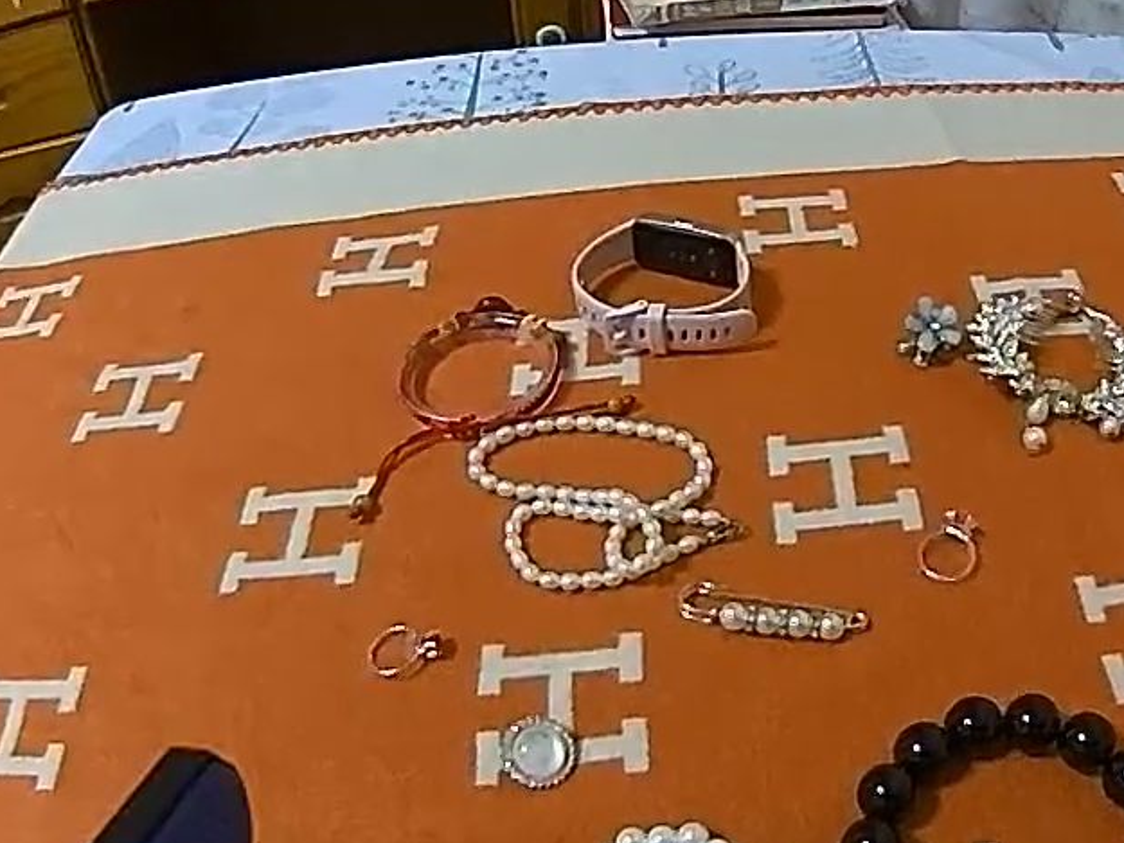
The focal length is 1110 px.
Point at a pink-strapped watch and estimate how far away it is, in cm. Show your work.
Pixel: (673, 248)
Edge pixels: (574, 289), (748, 278)
Apparent size = sqrt((748 - 574)^2 + (289 - 278)^2) = 174 px
True size ≈ 6.7 cm
Depth = focal length * true size / apparent size = 1110 * 6.7 / 174 = 42.7 cm
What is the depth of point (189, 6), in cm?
110.1
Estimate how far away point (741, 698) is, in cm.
29.2
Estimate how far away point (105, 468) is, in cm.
36.1
